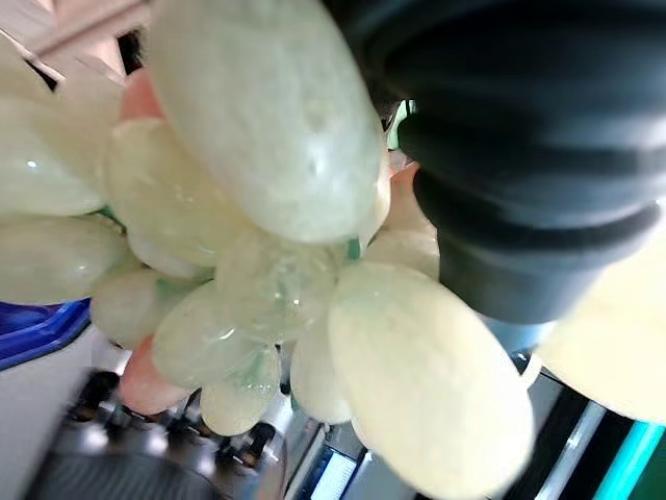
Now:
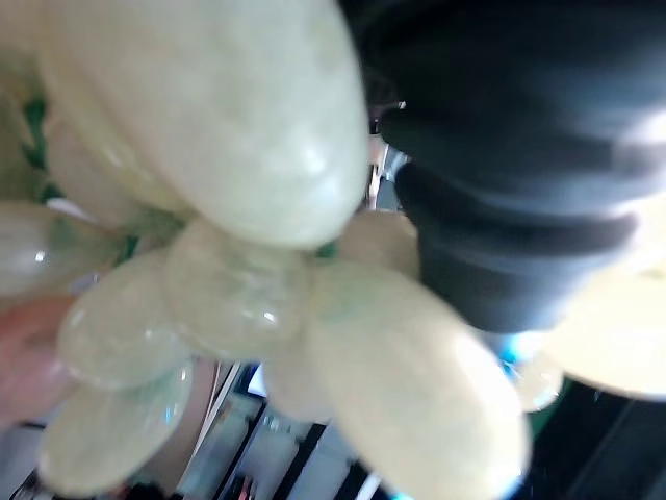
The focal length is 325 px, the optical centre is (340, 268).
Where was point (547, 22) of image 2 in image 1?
on the gripper
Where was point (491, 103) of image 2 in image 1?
on the gripper
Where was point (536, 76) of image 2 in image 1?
on the gripper
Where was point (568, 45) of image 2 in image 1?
on the gripper
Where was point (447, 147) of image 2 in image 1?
on the gripper
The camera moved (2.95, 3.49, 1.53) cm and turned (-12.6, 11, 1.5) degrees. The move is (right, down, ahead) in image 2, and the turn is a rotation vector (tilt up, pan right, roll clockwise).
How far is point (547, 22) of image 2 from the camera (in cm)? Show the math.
In image 1: it moves with the camera, so can't triangulate
Estimated depth ~ 3.7 cm
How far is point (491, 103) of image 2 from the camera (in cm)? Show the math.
In image 1: it moves with the camera, so can't triangulate
Estimated depth ~ 4.5 cm
